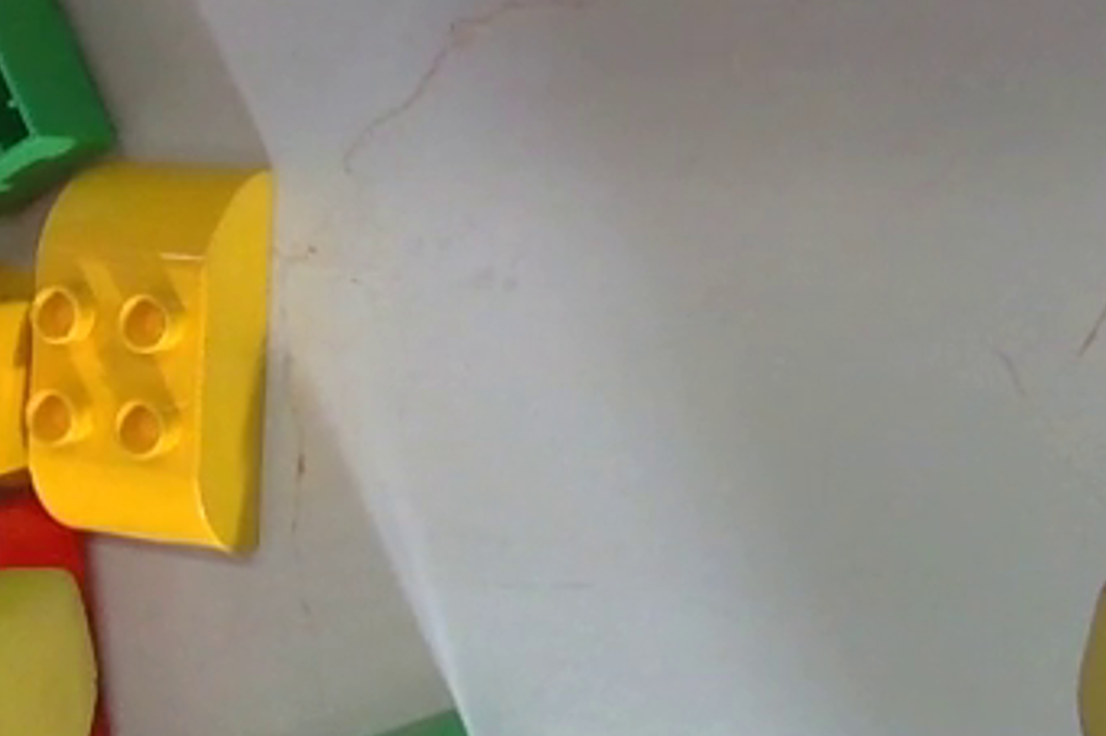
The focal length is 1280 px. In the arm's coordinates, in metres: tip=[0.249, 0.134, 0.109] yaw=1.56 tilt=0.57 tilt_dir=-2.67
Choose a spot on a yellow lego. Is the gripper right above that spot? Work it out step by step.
Yellow lego: at (160, 364)
Where the gripper would land: (774, 430)
Offset right in the picture ≈ -0.090 m
Offset up in the picture ≈ 0.009 m
Picture right, in the arm's axes = (cos(yaw), sin(yaw)) = (cos(1.56), sin(1.56)) = (0.011, 1.000)
Picture up, in the arm's axes = (-sin(yaw), cos(yaw)) = (-1.000, 0.011)
Move = offset right · picture right + offset up · picture up = -0.090 · (0.011, 1.000) + 0.009 · (-1.000, 0.011) = (-0.010, -0.090) m
Goal = tip + move = (0.249, 0.134) + (-0.010, -0.090) = (0.239, 0.044) m
Distance to move = √((-0.010)² + (-0.090)²) = 0.091 m
Lined up (within 0.02 m)? 0.091 ≥ 0.02, so no
